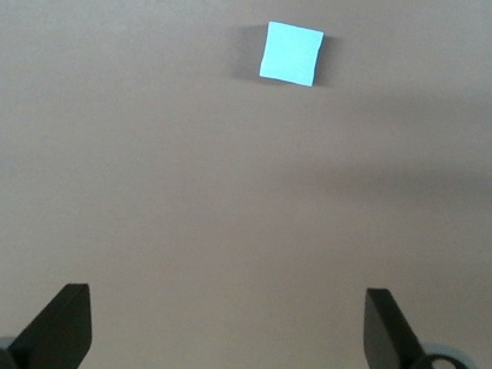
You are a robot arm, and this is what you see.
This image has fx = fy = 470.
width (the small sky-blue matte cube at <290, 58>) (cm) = 5.8
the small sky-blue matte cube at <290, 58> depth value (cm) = 50.9
